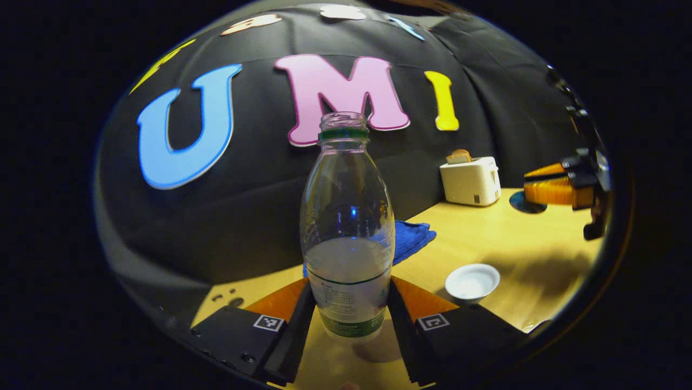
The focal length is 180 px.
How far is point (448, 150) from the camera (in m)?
0.585
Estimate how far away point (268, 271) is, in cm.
40.3
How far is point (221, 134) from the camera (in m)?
0.267
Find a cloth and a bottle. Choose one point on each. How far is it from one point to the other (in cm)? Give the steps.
Cloth: pixel (414, 234), depth ≈ 41.0 cm
Bottle: pixel (347, 217), depth ≈ 8.9 cm
Gap across the image ≈ 18.6 cm
Depth gap = 41.0 - 8.9 = 32.1 cm
Straight-line distance = √(gap across the image² + depth gap²) = √(18.6² + 32.1²) = 37.1 cm
